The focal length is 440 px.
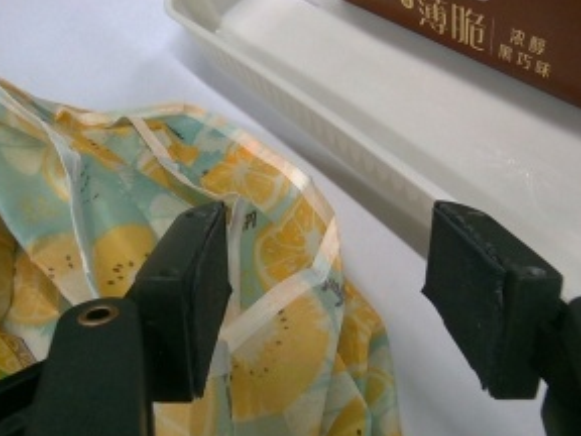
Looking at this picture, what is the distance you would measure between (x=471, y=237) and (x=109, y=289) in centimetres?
10.3

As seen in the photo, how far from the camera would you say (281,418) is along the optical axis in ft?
0.364

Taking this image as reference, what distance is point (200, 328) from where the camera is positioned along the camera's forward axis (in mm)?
78

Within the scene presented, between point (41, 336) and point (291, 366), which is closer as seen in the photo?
point (291, 366)

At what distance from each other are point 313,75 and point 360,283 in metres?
0.122

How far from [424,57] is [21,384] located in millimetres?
219

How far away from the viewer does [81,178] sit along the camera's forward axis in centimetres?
16.0

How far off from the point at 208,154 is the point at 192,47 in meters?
0.117

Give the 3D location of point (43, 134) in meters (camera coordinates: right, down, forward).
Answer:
(-0.089, -0.030, 0.159)

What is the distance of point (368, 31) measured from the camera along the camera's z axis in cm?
24.3

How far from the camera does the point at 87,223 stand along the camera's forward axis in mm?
152

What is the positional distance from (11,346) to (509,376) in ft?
0.721

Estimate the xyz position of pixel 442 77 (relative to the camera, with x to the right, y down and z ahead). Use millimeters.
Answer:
(75, -69, 214)

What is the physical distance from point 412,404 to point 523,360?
0.308ft

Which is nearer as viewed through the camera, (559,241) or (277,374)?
(277,374)

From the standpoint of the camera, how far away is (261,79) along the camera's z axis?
20.8 centimetres

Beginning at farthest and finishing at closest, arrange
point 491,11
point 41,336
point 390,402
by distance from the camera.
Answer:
point 41,336 → point 491,11 → point 390,402

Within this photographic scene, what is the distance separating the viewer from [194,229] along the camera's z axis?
0.305 ft

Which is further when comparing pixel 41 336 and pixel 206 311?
pixel 41 336

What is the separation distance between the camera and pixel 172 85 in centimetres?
28.0

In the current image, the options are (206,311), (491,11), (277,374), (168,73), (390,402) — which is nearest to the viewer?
(206,311)

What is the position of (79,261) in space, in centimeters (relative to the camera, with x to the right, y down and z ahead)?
(-6.8, 1.4, 14.4)

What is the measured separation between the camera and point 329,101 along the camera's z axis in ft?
0.755
